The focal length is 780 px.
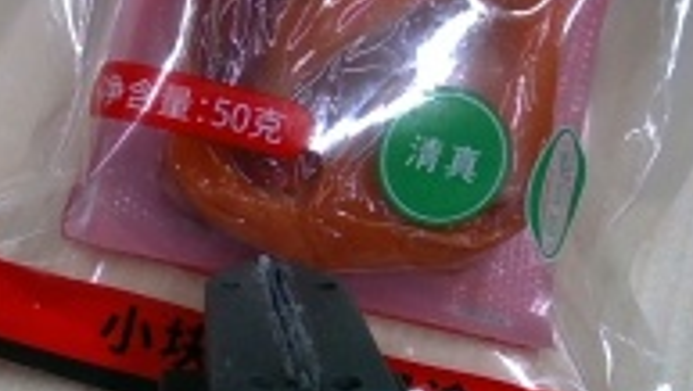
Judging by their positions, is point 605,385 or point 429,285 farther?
point 605,385

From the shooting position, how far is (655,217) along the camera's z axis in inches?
5.68

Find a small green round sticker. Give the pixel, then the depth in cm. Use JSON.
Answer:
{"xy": [443, 163], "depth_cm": 11.4}

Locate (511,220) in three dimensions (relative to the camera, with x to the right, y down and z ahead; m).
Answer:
(0.023, 0.004, 0.118)

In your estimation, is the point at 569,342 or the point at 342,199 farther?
the point at 569,342

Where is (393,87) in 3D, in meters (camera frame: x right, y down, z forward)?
(0.006, -0.014, 0.108)

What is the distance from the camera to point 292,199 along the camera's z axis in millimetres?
98

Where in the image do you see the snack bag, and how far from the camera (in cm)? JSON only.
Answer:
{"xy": [339, 84], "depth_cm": 10.7}

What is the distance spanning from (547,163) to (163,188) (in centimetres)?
5.7

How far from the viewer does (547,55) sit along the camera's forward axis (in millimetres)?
124

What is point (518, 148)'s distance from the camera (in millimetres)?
118

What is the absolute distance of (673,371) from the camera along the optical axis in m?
0.131

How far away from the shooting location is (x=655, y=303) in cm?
13.6

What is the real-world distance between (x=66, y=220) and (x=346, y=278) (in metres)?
0.041

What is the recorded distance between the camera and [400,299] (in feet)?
0.341

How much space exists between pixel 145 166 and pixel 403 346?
0.134ft

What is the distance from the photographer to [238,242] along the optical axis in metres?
0.099
